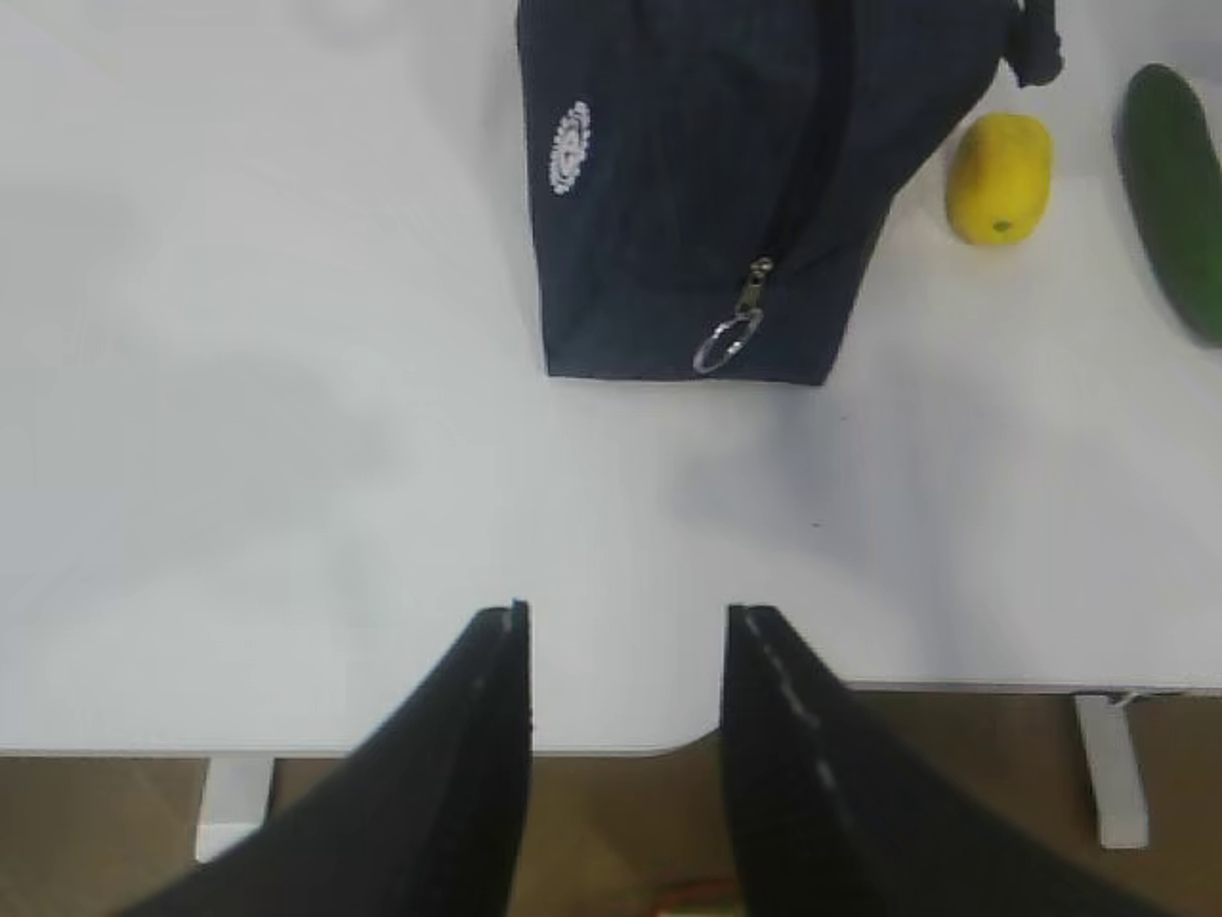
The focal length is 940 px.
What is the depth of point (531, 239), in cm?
46.2
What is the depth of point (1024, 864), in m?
0.067
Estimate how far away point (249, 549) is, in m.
0.390
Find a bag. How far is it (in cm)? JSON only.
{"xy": [707, 172], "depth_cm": 31.6}
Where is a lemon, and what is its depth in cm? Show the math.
Pixel: (1003, 176)
Edge pixels: (999, 111), (999, 245)
Apparent span = 245 - 111 = 134 px
True span ≈ 6.6 cm
Depth = focal length · true span / apparent span = 940 · 6.6 / 134 = 46.3 cm
